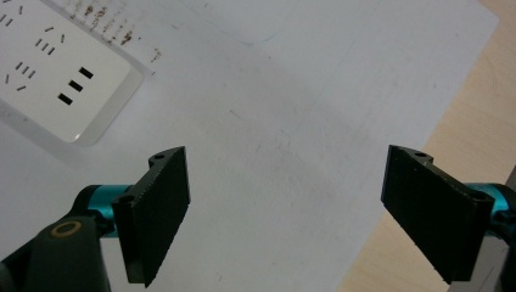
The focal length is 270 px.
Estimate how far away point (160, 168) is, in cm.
8.3
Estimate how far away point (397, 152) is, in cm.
9.5
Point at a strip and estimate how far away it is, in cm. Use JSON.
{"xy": [55, 67], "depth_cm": 22.2}
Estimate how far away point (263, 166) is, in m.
0.262
